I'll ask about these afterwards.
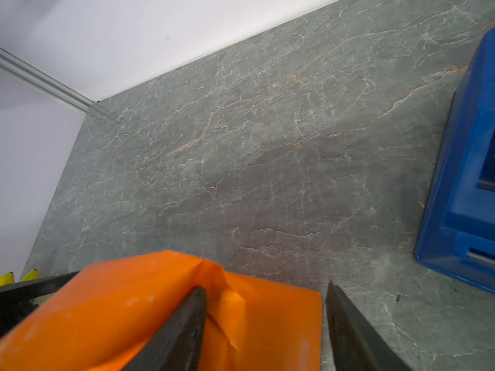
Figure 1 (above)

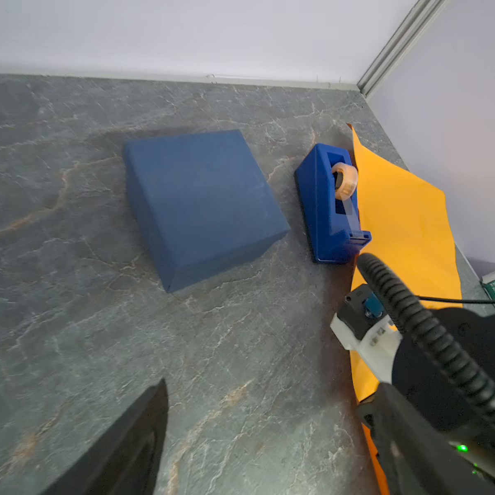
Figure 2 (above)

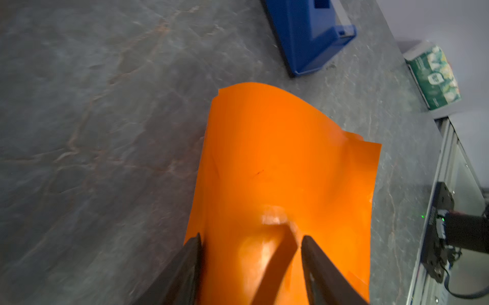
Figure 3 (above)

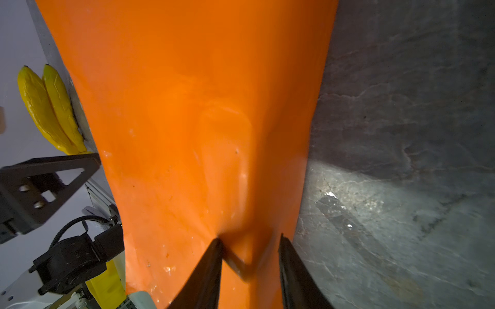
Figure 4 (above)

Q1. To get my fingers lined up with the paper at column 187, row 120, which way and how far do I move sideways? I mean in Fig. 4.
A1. Left 2.4 cm

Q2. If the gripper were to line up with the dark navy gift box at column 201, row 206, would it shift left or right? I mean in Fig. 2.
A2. Left

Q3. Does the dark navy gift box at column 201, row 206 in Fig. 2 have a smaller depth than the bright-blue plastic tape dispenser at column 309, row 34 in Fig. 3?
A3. Nope

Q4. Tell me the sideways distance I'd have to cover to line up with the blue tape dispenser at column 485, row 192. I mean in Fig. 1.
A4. Right 13.1 cm

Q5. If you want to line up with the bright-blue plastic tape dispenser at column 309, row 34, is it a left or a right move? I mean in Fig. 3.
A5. Right

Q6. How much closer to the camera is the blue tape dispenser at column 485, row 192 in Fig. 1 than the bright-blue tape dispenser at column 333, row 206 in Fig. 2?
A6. 25.3 cm

